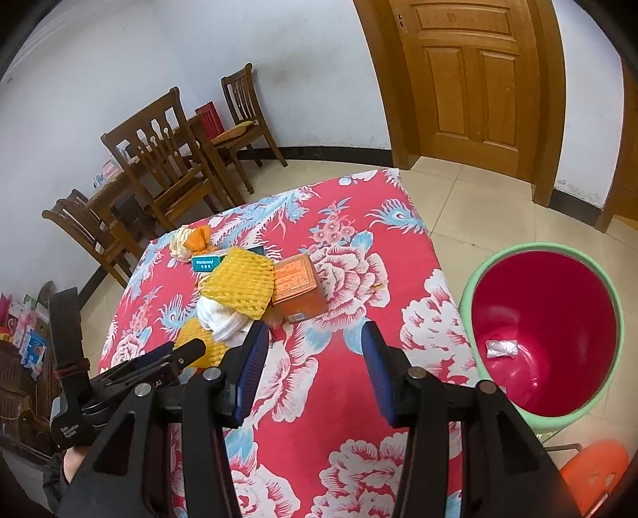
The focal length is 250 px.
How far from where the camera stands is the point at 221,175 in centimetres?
137.6

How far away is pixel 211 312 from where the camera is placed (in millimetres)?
218

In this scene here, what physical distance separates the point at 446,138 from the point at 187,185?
151.5 centimetres

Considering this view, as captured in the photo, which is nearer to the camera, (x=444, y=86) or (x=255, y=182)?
(x=444, y=86)

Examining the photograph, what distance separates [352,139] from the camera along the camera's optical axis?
4.791 feet

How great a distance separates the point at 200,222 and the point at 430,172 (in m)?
1.313

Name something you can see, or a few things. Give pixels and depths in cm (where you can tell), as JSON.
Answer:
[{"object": "bin", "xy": [545, 332]}, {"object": "silvery scrap", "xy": [501, 349], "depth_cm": 35.1}, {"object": "orange box", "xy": [299, 287], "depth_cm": 22.4}]

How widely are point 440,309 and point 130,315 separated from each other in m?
0.489

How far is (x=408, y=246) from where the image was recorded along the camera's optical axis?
27.7 cm

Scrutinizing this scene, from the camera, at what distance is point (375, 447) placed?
15.0cm

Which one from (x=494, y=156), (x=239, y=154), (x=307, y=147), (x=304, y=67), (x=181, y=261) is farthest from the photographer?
(x=239, y=154)

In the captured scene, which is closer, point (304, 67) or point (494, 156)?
point (494, 156)

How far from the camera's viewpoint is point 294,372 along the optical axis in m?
0.216

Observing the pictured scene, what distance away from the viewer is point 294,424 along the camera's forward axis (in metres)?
0.181

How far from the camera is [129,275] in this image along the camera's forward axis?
1515 millimetres

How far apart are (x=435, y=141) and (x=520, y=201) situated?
64.7 cm

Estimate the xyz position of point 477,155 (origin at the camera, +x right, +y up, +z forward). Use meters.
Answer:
(0.964, 0.650, 1.138)

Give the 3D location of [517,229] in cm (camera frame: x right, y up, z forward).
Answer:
(92.8, 15.9, 84.7)
